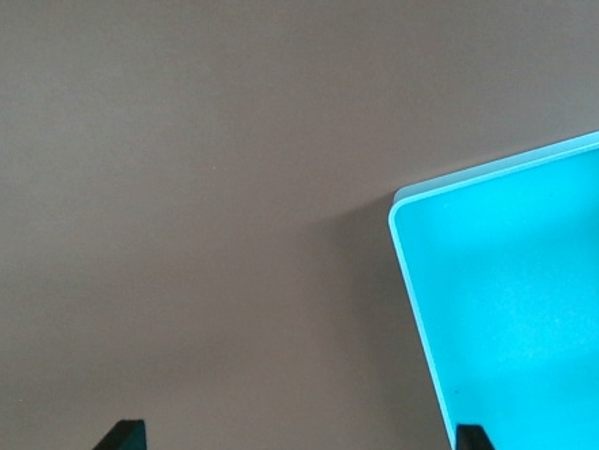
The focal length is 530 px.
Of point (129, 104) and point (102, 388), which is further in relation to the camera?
point (102, 388)

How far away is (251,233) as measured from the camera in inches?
18.06

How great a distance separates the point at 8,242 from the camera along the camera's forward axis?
0.481 metres

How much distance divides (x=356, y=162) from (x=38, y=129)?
10.50 inches

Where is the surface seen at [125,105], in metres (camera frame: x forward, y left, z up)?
(0.446, 0.142, 0.098)

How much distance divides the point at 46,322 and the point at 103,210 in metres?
0.123

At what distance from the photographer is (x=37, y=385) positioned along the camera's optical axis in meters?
0.508

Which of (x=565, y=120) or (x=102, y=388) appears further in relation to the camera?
(x=102, y=388)

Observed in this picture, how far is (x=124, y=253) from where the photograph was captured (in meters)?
0.473

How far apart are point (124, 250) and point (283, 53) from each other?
8.56 inches

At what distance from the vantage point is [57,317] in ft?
1.612

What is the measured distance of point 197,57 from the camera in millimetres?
433

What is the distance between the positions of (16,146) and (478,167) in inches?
15.18

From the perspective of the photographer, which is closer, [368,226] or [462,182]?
[462,182]

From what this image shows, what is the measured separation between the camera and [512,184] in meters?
0.429

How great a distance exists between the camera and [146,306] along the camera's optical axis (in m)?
0.482

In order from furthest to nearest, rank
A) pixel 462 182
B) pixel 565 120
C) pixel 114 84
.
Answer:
pixel 114 84 > pixel 565 120 > pixel 462 182

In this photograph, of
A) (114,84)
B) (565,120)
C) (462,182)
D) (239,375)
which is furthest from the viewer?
(239,375)

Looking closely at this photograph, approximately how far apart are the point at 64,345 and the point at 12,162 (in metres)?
0.170

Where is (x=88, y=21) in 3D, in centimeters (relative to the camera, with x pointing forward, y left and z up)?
(43.5, 16.6, 16.2)

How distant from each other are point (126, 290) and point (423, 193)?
282mm

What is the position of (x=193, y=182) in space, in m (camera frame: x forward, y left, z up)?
(0.455, 0.089, 0.035)

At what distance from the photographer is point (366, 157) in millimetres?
436
